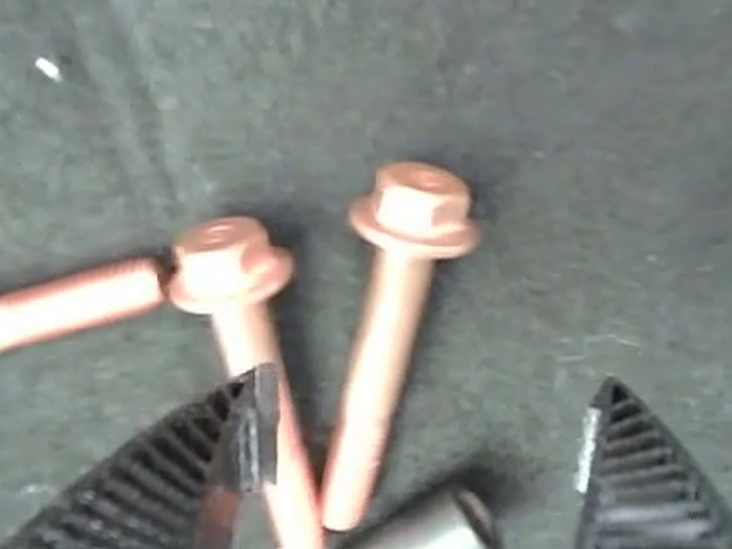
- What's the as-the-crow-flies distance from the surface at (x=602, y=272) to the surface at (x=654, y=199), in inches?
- About 0.6 inches, straight-line.
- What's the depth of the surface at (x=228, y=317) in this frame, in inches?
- Approximately 5.4 inches.
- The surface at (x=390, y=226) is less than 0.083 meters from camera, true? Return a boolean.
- false
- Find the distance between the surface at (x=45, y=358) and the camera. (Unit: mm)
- Its depth is about 143 millimeters.
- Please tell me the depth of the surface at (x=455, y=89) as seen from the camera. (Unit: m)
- Approximately 0.126 meters.
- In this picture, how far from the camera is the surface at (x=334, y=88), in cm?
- Approximately 12.4 centimeters.
